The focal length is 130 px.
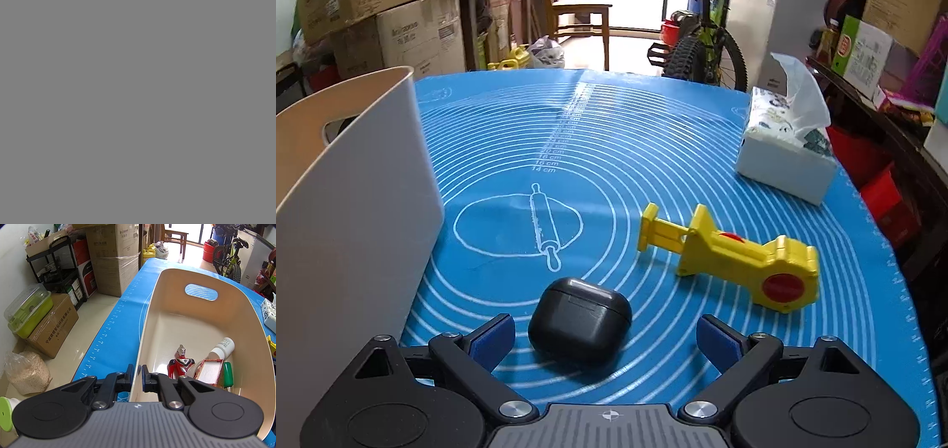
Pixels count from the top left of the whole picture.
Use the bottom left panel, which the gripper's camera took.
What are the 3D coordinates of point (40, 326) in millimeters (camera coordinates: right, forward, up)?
(-555, 570, 56)

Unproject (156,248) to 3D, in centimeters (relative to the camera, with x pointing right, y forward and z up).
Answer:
(23.3, 134.6, 113.1)

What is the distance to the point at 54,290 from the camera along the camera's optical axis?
733 mm

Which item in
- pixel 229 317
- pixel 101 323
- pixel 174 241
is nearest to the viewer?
pixel 229 317

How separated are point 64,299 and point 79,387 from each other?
0.812 metres

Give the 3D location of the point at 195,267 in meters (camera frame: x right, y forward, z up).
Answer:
(0.253, 0.473, 0.308)

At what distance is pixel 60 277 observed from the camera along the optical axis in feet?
2.197

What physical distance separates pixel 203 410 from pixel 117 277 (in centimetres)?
96.4

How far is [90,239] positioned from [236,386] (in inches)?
40.43

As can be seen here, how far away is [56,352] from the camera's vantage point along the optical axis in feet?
2.330

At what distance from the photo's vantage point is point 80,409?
5.1 cm

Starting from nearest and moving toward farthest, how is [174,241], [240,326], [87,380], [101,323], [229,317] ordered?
1. [87,380]
2. [240,326]
3. [229,317]
4. [101,323]
5. [174,241]

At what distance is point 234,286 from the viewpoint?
0.673 ft

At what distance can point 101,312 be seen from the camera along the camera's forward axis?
93.3 centimetres

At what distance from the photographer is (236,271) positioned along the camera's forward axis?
1.574 ft

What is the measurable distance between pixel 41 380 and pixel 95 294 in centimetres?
82.7

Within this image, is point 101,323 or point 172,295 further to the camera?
point 101,323

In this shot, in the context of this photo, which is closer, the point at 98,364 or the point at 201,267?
the point at 98,364

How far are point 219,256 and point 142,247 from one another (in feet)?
3.563

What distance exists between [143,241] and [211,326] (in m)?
1.240

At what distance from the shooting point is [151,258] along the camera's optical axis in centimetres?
50.8

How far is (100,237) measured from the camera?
24.44 inches
